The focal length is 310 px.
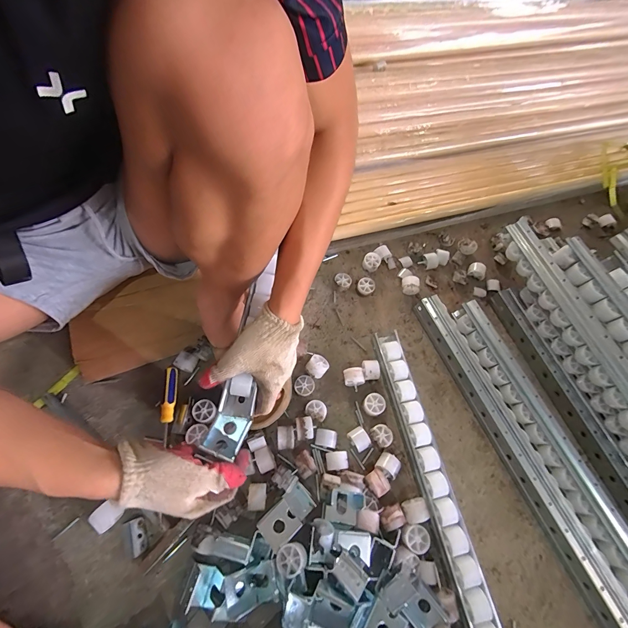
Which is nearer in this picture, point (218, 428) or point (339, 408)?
point (218, 428)

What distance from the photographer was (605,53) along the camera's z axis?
96.6 cm

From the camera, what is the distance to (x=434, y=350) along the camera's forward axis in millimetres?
607

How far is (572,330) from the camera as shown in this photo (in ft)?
1.72

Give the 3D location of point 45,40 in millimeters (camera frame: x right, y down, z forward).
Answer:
(-137, -140, 160)

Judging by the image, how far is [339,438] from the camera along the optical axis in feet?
1.71

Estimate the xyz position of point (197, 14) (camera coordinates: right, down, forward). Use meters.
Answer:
(-0.057, -0.148, 0.155)

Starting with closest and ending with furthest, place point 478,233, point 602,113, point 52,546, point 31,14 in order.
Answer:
point 31,14 < point 52,546 < point 478,233 < point 602,113

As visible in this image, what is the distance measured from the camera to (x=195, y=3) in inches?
6.05

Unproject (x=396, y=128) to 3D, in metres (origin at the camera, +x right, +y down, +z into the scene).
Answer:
(0.208, -0.469, 0.792)

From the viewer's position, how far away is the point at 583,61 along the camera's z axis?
37.40 inches

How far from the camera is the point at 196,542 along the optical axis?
41.9 centimetres

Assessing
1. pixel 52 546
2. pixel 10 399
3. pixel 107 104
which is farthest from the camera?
pixel 52 546

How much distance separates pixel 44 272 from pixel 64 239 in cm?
6.3

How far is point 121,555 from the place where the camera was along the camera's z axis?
1.420 ft

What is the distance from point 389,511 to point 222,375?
0.32 m

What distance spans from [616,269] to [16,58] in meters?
0.78

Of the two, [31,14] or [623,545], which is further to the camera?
[623,545]

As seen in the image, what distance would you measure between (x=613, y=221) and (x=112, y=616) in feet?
4.09

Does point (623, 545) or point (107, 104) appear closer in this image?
point (107, 104)

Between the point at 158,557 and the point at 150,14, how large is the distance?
56.2cm

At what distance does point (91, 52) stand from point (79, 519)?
55.5 cm

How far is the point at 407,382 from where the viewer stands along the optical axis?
53.4cm
